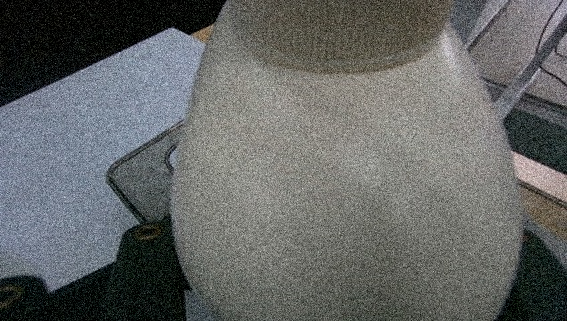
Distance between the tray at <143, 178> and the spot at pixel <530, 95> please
Approx. 1598 millimetres
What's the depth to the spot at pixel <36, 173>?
Approx. 268 millimetres
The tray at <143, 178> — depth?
Approx. 176 millimetres
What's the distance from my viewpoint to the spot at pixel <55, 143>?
Approx. 291 millimetres
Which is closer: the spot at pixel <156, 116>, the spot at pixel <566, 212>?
The spot at pixel <566, 212>
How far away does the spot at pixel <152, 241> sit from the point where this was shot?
Approx. 75 millimetres
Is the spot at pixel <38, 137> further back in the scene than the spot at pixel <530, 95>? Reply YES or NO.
NO
